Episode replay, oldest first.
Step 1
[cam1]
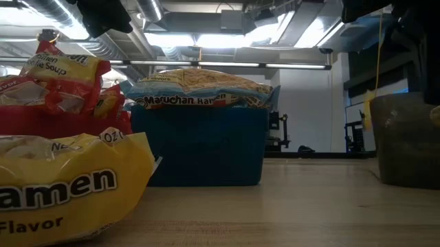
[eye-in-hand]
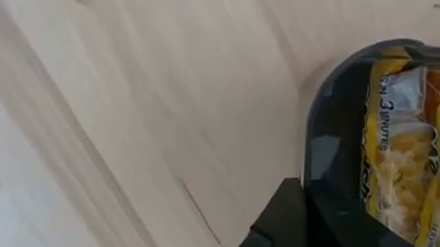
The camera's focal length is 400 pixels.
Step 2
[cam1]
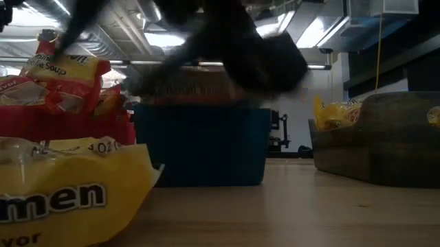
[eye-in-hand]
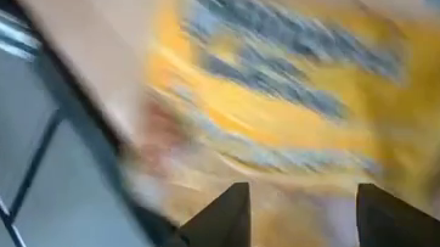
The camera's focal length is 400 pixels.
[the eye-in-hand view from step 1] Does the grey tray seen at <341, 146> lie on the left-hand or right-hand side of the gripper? Right.
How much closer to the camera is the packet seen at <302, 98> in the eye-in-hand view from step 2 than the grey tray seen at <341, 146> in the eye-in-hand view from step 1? 34 mm.
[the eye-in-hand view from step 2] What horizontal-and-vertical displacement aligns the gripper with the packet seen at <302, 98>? Left: 1 mm, up: 19 mm.
